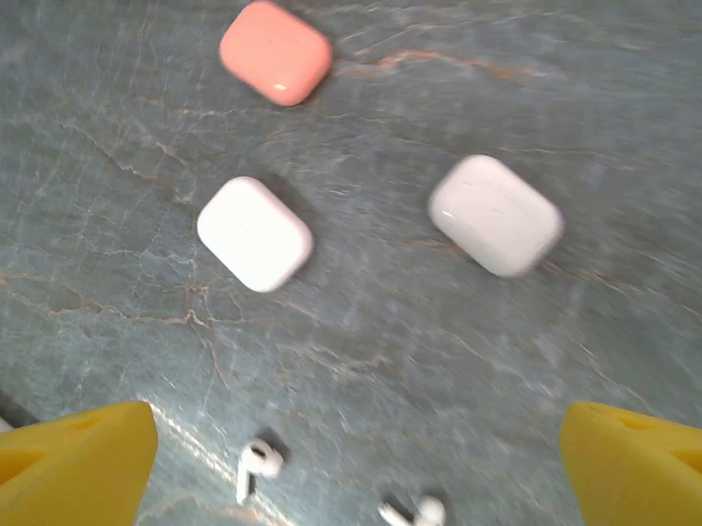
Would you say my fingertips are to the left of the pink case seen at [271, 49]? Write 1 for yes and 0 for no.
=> 0
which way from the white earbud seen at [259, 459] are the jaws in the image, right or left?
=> right
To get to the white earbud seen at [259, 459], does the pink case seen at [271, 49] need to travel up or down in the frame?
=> down
